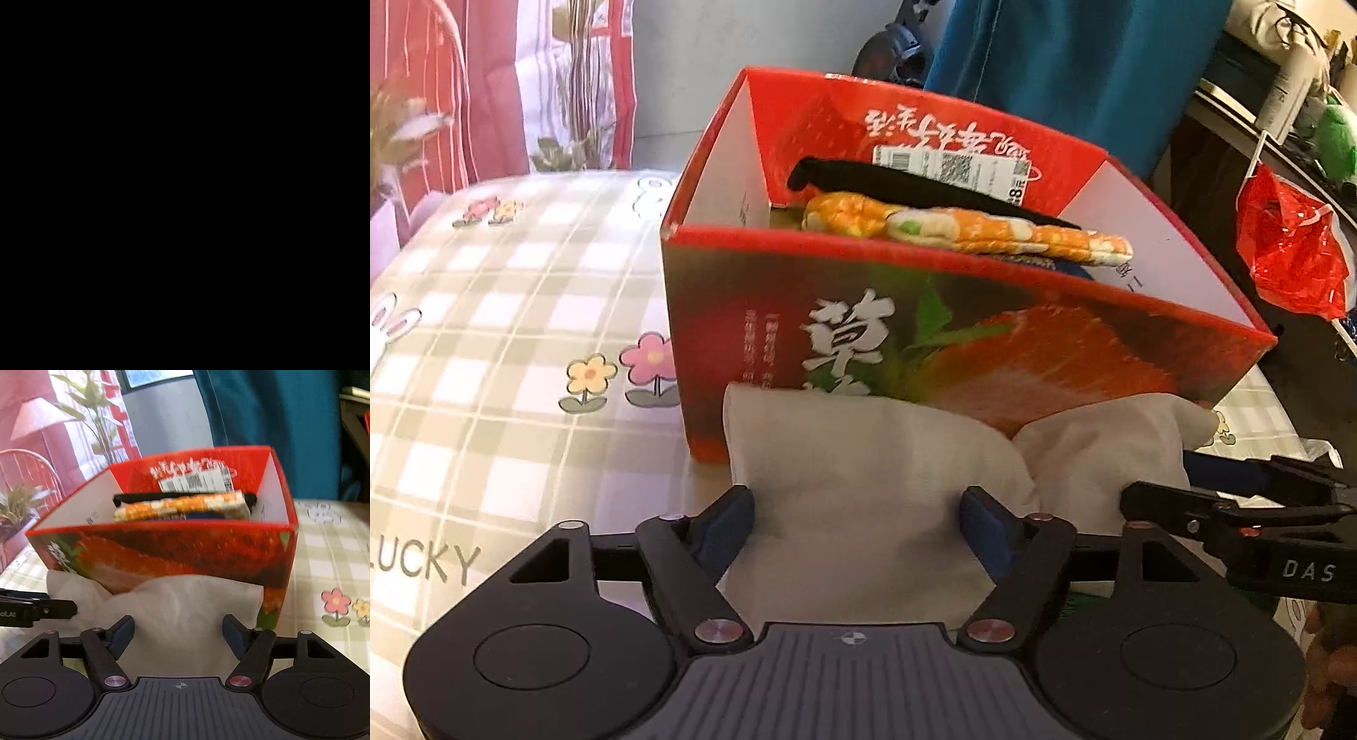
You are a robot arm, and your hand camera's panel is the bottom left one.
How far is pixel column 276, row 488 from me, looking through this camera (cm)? 20 cm
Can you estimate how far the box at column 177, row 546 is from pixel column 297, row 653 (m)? 0.11 m
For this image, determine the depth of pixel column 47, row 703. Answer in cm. 4 cm
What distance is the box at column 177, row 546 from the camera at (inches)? 6 in
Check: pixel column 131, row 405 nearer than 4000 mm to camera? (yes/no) Yes
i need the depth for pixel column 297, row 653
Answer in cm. 7 cm
